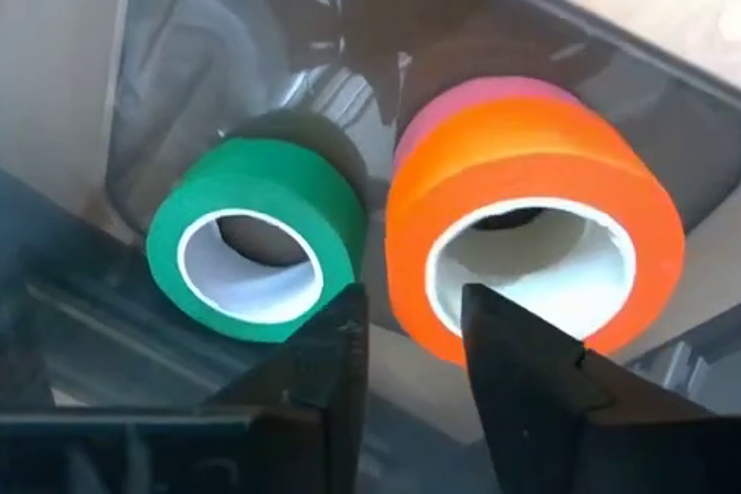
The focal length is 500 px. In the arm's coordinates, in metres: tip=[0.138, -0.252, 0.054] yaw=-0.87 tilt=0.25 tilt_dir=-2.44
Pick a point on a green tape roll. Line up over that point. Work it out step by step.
Green tape roll: pixel (264, 180)
Where the gripper would land: (410, 285)
Error right in the picture ≈ -0.037 m
Error up in the picture ≈ 0.015 m
Picture right, in the arm's axes = (cos(yaw), sin(yaw)) = (cos(-0.87), sin(-0.87)) = (0.645, -0.764)
Picture up, in the arm's axes = (-sin(yaw), cos(yaw)) = (0.764, 0.645)
Move = error right × picture right + error up × picture up = -0.037 × (0.645, -0.764) + 0.015 × (0.764, 0.645) = (-0.012, 0.038) m
Goal = tip + move = (0.138, -0.252) + (-0.012, 0.038) = (0.126, -0.214) m
Length of the move = √((-0.012)² + 0.038²) = 0.040 m
Lined up to begin with (within 0.02 m)? 0.040 ≥ 0.02, so no
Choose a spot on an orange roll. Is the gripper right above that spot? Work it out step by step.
Orange roll: pixel (522, 153)
Where the gripper would land: (410, 285)
Error right in the picture ≈ 0.021 m
Error up in the picture ≈ 0.034 m
Picture right, in the arm's axes = (cos(yaw), sin(yaw)) = (cos(-0.87), sin(-0.87)) = (0.645, -0.764)
Picture up, in the arm's axes = (-sin(yaw), cos(yaw)) = (0.764, 0.645)
Move = error right × picture right + error up × picture up = 0.021 × (0.645, -0.764) + 0.034 × (0.764, 0.645) = (0.040, 0.006) m
Goal = tip + move = (0.138, -0.252) + (0.040, 0.006) = (0.178, -0.246) m
Length of the move = √(0.040² + 0.006²) = 0.040 m
Lined up (within 0.02 m)? 0.040 ≥ 0.02, so no
